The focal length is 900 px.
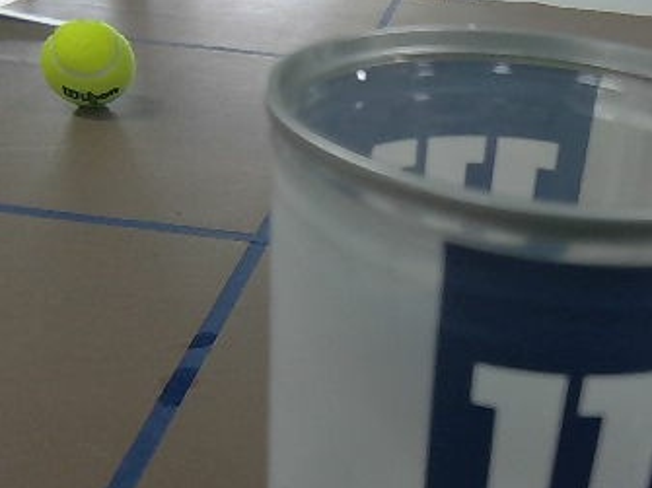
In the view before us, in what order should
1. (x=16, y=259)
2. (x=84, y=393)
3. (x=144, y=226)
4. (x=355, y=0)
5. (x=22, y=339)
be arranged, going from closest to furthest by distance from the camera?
(x=84, y=393) < (x=22, y=339) < (x=16, y=259) < (x=144, y=226) < (x=355, y=0)

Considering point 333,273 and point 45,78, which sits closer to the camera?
point 333,273

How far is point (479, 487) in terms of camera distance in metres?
0.119

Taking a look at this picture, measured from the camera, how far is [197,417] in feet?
1.307

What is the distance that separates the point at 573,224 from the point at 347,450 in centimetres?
4.5

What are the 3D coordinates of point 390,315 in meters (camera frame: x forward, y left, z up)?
(0.116, -0.008, -0.009)

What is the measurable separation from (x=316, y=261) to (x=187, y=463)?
0.269 meters

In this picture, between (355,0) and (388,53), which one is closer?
(388,53)

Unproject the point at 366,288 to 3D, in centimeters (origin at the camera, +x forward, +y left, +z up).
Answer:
(11.7, -0.5, -0.6)

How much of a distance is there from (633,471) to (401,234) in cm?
4.6

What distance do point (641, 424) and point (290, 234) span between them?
0.178 feet

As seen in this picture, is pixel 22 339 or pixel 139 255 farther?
pixel 139 255

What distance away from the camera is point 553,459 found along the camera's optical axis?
116 mm

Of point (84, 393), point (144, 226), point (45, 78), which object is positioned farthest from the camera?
point (45, 78)

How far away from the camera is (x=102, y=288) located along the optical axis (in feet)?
1.618

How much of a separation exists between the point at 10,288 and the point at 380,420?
1.330 ft

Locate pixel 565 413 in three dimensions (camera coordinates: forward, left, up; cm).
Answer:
(11.3, -3.1, -2.2)

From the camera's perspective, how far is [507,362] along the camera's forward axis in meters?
0.112

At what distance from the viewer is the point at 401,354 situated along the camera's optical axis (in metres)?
0.116

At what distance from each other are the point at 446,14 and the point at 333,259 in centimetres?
105.0

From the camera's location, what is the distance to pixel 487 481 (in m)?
0.118

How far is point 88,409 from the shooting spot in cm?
40.3

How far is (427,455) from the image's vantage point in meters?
0.119
